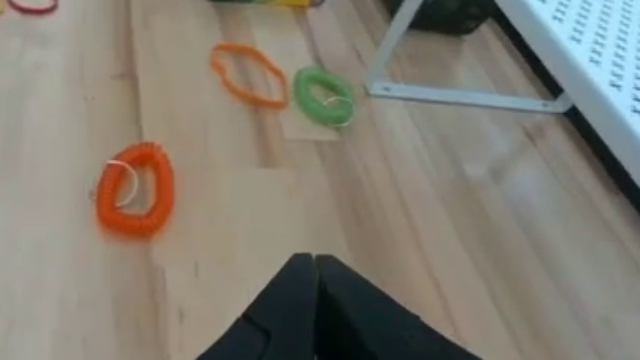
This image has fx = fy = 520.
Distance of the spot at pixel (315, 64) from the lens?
16.0 in
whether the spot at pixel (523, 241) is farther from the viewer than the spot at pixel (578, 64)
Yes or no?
Yes
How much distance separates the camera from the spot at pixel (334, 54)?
16.7 in
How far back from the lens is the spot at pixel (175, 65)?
13.7 in
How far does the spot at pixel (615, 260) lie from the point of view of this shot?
15.3 in
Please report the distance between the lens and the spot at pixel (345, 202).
12.8 in
